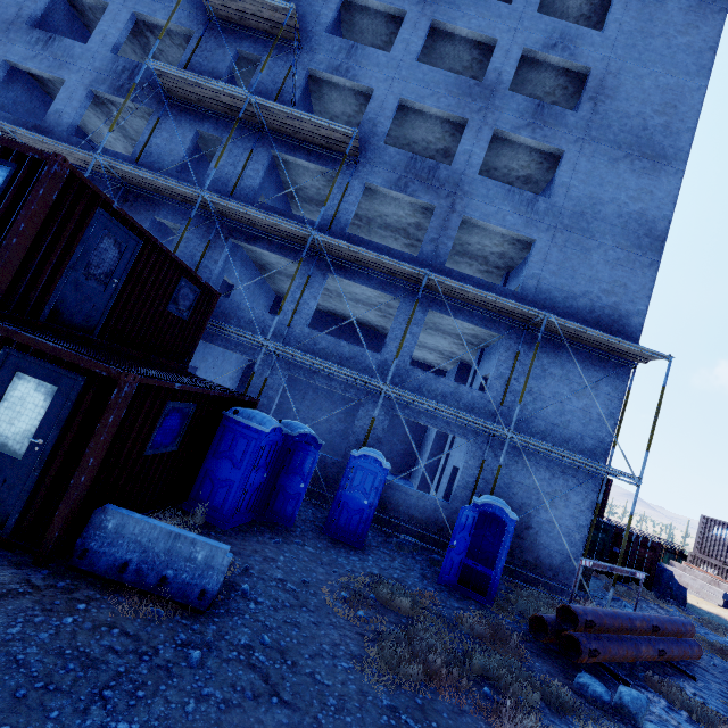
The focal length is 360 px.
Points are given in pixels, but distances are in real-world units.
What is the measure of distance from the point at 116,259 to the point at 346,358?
7.56 meters

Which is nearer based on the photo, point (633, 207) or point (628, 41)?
point (633, 207)

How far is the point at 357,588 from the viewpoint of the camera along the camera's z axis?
7.16 metres

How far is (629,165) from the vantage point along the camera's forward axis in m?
14.2

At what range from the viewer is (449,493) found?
49.3 ft

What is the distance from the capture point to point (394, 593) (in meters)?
7.30

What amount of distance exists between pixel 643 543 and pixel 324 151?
23.9 metres

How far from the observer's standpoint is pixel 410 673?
5078 millimetres

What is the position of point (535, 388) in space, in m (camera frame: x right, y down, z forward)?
(6.08, 0.87, 12.93)

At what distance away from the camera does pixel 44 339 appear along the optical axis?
215 inches

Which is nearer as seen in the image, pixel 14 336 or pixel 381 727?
pixel 381 727

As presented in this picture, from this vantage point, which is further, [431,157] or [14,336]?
[431,157]

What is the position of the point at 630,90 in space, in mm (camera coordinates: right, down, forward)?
(10798, -11074, 14734)

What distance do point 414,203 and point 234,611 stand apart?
14000mm

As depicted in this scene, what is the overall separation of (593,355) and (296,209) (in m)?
15.6

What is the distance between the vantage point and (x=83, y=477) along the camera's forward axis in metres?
4.75

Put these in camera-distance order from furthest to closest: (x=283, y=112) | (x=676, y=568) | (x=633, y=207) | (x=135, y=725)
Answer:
(x=676, y=568) → (x=633, y=207) → (x=283, y=112) → (x=135, y=725)

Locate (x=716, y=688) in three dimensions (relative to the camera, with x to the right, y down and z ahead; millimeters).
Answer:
(8848, 8162, 9148)

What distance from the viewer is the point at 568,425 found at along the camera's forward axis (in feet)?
41.8

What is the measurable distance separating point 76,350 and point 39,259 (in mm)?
1690

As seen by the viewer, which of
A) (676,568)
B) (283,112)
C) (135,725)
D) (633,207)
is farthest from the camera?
(676,568)

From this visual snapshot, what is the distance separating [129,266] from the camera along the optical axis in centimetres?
747

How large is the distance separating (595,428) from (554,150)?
10.9 meters
